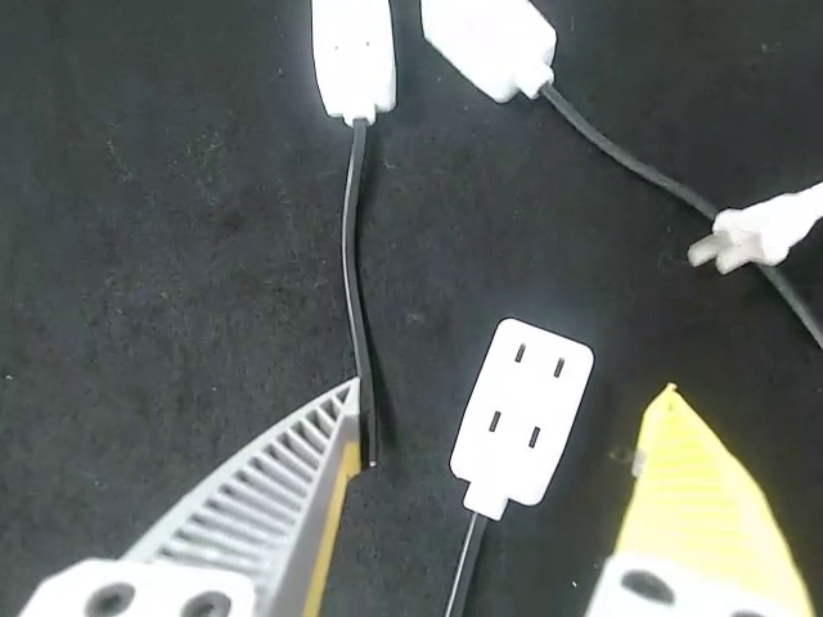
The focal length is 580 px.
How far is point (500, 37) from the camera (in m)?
0.205
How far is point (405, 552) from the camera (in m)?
0.176
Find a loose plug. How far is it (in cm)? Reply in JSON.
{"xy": [758, 232], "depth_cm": 17.4}
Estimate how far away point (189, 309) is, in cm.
20.7
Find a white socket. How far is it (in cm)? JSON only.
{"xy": [522, 431], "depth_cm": 16.4}
